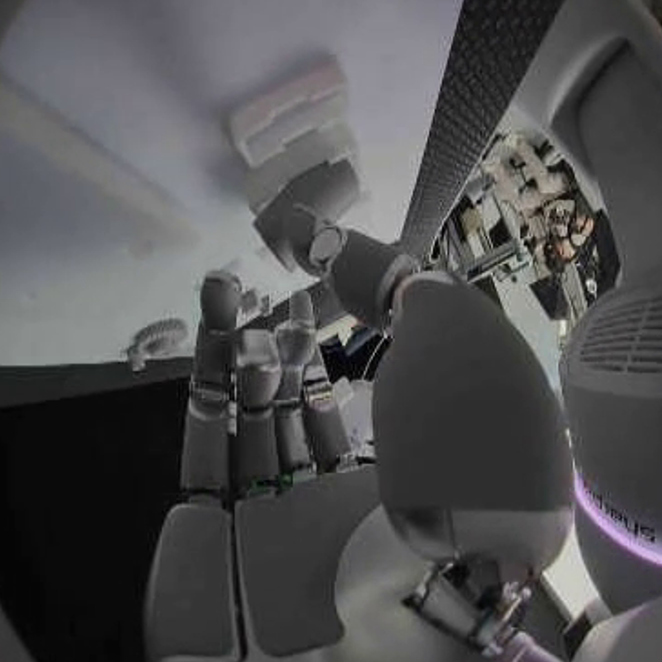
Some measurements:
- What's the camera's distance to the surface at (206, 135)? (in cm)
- 9.2cm.
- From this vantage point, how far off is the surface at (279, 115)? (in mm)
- 99mm.
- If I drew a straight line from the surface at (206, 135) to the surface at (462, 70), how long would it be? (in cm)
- 15.3cm.
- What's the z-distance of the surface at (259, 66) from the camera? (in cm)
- 7.5cm.
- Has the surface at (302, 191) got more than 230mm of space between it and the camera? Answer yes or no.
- No.
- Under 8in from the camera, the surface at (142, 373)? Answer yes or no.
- No.
